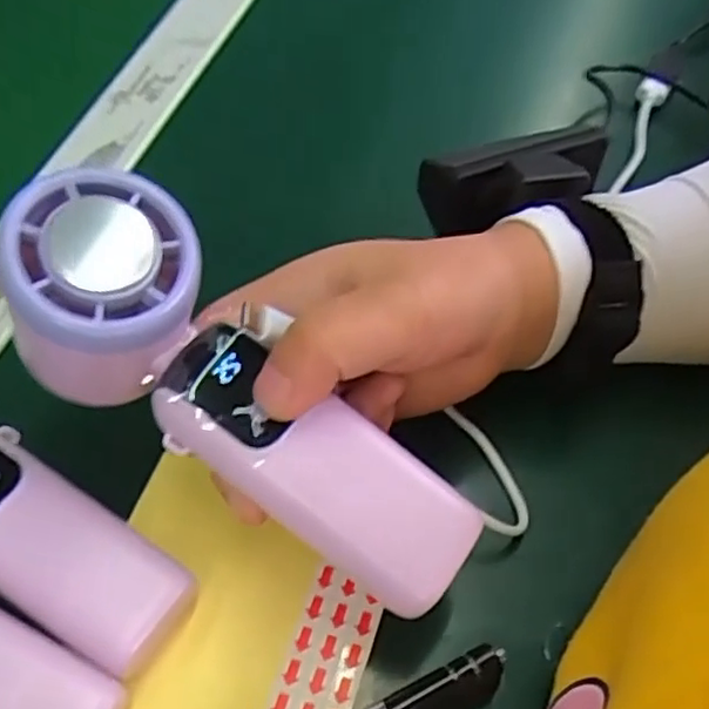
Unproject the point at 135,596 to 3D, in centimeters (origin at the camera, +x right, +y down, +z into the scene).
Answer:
(-7.3, 8.0, 23.8)

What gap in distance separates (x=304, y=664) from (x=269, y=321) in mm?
117

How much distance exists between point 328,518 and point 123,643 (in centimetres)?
8.2

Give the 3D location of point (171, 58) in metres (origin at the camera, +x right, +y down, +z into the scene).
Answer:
(-0.106, -0.166, 0.457)

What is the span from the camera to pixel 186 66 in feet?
1.473

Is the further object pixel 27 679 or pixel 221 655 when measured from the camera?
pixel 221 655

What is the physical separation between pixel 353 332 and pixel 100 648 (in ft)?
0.426

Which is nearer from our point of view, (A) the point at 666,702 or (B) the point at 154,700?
(A) the point at 666,702

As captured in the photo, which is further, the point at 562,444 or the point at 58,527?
the point at 562,444

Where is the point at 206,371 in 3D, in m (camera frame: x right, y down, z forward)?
(-0.044, 0.006, 0.224)

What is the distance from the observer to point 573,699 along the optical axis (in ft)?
0.697

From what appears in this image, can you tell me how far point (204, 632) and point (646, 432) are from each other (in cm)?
19.4

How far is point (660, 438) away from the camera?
0.319 metres

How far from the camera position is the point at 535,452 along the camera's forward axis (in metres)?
0.304

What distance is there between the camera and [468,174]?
0.303 meters

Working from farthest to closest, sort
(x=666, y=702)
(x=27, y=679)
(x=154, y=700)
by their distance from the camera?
1. (x=154, y=700)
2. (x=27, y=679)
3. (x=666, y=702)

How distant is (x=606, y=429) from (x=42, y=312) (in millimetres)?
220

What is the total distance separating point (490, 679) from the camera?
239 mm

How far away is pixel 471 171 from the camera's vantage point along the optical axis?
303 millimetres

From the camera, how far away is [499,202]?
0.970 ft

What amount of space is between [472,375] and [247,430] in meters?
0.091

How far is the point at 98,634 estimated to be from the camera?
0.758 ft

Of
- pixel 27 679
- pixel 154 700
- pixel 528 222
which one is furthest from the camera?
pixel 528 222
